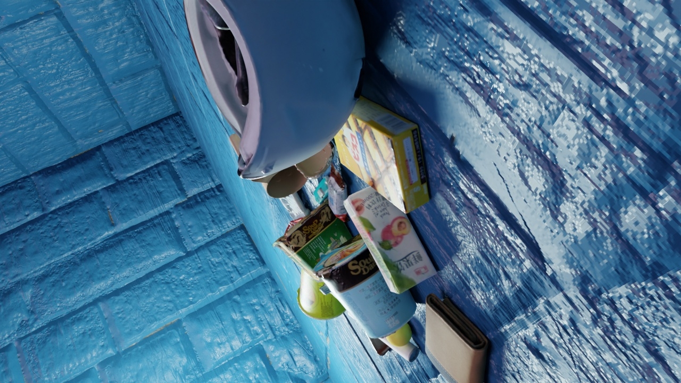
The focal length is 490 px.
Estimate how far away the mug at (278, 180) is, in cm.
86.2
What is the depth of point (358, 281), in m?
0.603
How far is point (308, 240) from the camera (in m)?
0.775
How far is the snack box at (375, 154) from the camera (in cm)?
50.2
